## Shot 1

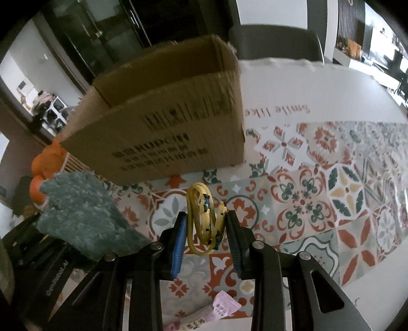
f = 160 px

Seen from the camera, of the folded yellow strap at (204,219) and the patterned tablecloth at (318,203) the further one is the patterned tablecloth.
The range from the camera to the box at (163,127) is 5.9in.
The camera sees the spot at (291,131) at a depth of 9.6in.
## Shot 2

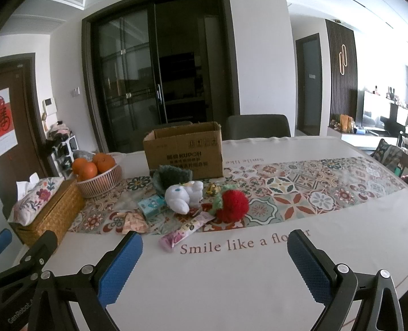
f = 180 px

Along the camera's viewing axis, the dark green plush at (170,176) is 19.6in out.
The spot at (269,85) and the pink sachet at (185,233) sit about 64.6in from each other.
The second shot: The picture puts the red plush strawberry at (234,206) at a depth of 14.4in.
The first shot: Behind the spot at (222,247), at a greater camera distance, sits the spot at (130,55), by 31.1in.
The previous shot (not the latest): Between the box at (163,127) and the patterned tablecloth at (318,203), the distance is 9.0in.
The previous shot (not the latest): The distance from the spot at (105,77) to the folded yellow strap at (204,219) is 11.3in.
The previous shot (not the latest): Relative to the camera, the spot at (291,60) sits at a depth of 13.9in.
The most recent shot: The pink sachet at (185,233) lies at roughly 13.6in from the camera.
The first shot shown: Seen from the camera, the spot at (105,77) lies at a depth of 7.7in.
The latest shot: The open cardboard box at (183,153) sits 20.6in from the camera.
